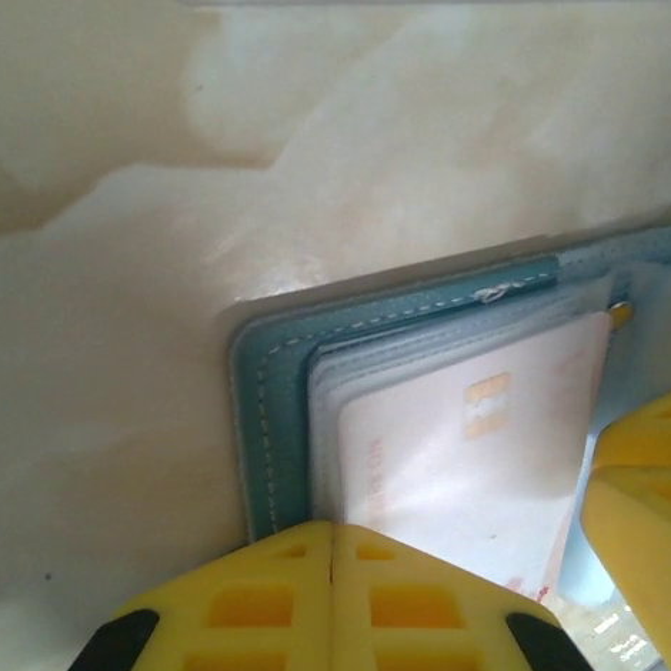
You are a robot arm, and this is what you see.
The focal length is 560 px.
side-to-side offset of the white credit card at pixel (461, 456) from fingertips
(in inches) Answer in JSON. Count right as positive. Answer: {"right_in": 0.9}
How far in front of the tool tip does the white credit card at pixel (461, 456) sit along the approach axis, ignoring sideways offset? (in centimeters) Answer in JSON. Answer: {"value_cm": 1.0}
